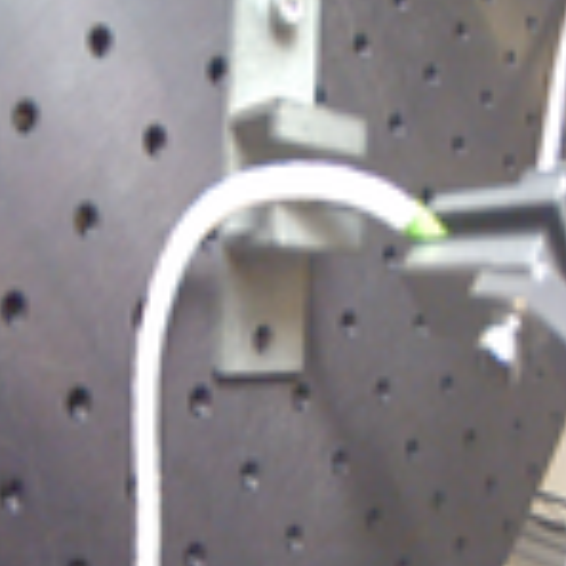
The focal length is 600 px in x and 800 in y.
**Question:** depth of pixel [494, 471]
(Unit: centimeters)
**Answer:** 24.6

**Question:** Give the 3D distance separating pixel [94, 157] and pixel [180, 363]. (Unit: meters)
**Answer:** 0.047

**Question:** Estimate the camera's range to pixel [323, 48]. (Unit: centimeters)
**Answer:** 18.5

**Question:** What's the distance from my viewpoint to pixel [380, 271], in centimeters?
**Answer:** 20.2

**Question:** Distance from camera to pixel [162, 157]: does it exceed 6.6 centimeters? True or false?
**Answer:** true

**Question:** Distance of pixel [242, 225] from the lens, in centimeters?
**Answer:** 15.5

